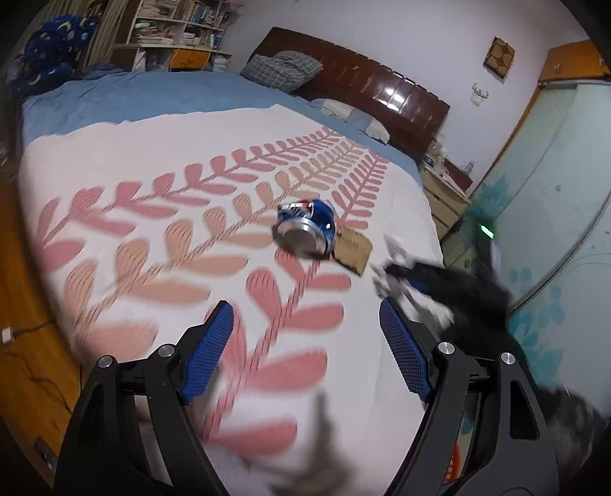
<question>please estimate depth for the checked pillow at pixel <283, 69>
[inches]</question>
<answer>55.6 inches</answer>
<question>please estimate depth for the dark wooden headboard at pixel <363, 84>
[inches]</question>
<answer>61.9 inches</answer>
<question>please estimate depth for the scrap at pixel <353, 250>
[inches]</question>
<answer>14.1 inches</answer>
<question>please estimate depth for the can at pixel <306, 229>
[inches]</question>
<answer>11.8 inches</answer>
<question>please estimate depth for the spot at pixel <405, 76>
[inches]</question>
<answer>58.3 inches</answer>
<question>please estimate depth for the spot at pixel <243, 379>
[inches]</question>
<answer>5.2 inches</answer>
